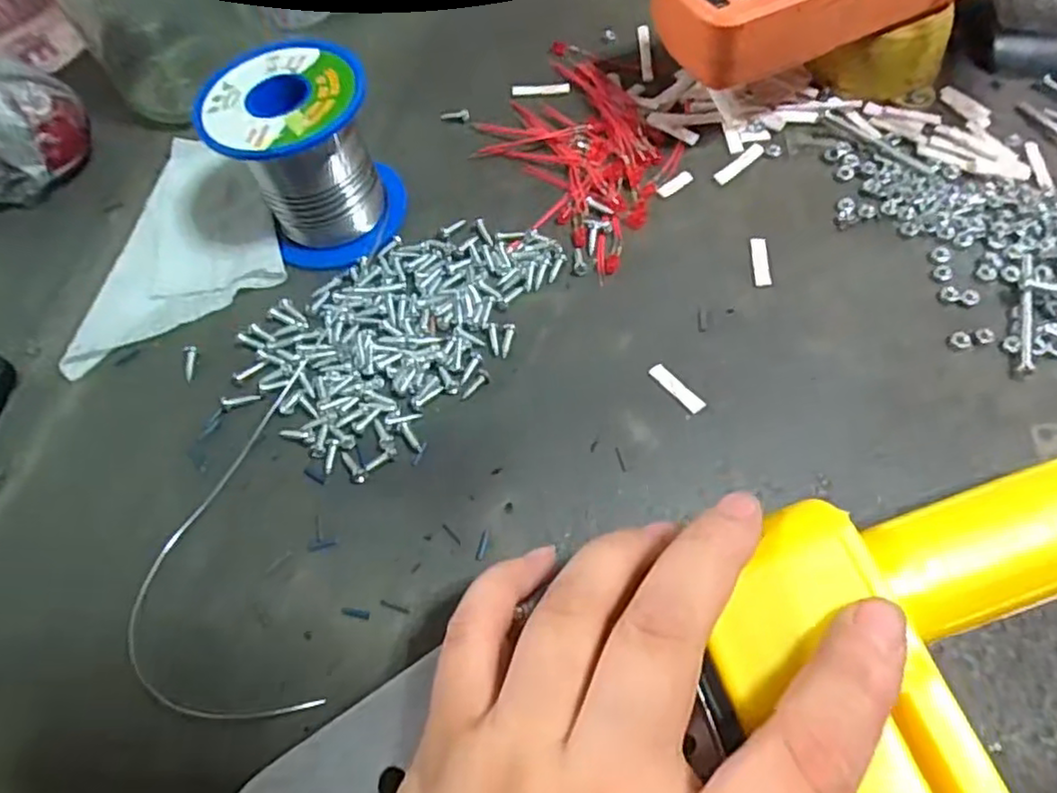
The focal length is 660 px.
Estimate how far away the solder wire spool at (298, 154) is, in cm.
27.7
